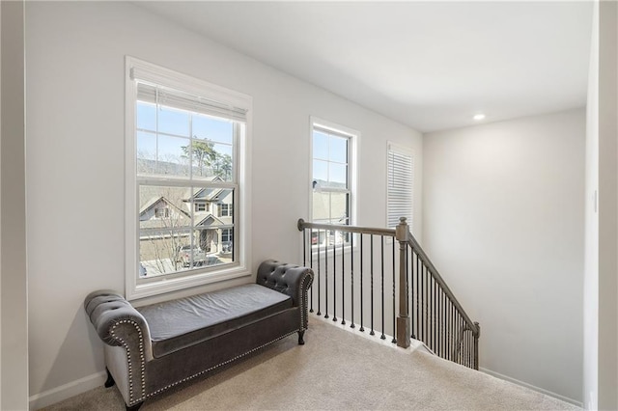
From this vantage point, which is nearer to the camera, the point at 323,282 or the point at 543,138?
the point at 323,282

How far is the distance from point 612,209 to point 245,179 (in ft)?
7.78

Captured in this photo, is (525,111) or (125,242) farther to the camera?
(525,111)

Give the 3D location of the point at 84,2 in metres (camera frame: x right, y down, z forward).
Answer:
(-1.39, -1.26, 1.86)

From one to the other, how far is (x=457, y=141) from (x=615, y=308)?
14.1 ft

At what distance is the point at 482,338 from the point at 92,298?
5.29 metres

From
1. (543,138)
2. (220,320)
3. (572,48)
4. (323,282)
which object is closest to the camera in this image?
(220,320)

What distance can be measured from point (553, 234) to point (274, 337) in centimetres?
425

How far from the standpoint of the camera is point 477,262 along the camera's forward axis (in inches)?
193

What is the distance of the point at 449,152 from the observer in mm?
5227

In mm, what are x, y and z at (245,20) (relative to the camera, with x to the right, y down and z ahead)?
(-468, -1367, 2221)

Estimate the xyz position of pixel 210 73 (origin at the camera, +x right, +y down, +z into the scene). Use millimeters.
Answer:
(-810, -1089, 2482)

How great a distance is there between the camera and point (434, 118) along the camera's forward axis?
4.58m

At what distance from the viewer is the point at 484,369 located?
4.75m

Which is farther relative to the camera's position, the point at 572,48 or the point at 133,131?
the point at 572,48

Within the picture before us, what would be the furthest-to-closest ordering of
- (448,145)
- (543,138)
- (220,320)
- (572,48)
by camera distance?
(448,145) > (543,138) > (572,48) > (220,320)

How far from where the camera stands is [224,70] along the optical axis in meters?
2.58

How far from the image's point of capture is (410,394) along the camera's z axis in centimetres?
182

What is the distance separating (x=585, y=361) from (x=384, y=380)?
255 centimetres

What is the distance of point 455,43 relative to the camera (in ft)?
8.13

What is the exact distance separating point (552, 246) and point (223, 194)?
452cm

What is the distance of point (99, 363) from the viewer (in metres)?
1.93

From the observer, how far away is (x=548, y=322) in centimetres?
423
